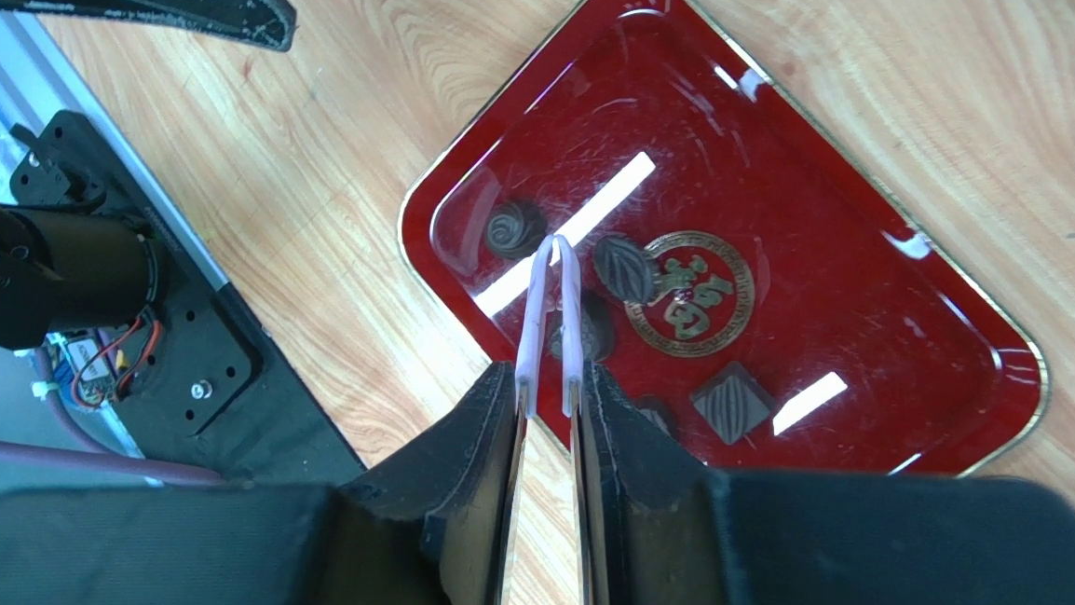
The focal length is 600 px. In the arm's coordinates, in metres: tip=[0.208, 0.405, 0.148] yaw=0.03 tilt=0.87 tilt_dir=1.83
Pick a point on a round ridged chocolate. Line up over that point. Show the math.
Round ridged chocolate: at (517, 226)
Where the gripper would land: (622, 333)
Gap right in the image ~ -0.044 m
Gap up in the image ~ 0.048 m
Image right, in the arm's axes = (cos(yaw), sin(yaw)) = (cos(0.03), sin(0.03)) = (1.000, 0.030)
Image up, in the arm's axes = (-sin(yaw), cos(yaw)) = (-0.030, 1.000)
Move = gap right * image right + gap up * image up = -0.044 * (1.000, 0.030) + 0.048 * (-0.030, 1.000) = (-0.045, 0.047) m
Target = tip + move = (0.208, 0.405) + (-0.045, 0.047) = (0.163, 0.452) m
Distance to move = sqrt((-0.045)**2 + 0.047**2) = 0.065 m
Lined up already (within 0.02 m)? 0.065 >= 0.02, so no
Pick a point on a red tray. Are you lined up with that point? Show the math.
Red tray: at (641, 132)
Where the gripper would land: (622, 333)
Gap right in the image ~ 0.010 m
Gap up in the image ~ 0.089 m
Image right, in the arm's axes = (cos(yaw), sin(yaw)) = (cos(0.03), sin(0.03)) = (1.000, 0.030)
Image up, in the arm's axes = (-sin(yaw), cos(yaw)) = (-0.030, 1.000)
Move = gap right * image right + gap up * image up = 0.010 * (1.000, 0.030) + 0.089 * (-0.030, 1.000) = (0.007, 0.089) m
Target = tip + move = (0.208, 0.405) + (0.007, 0.089) = (0.215, 0.494) m
Distance to move = sqrt(0.007**2 + 0.089**2) = 0.089 m
Lined up (within 0.02 m)? 0.089 >= 0.02, so no
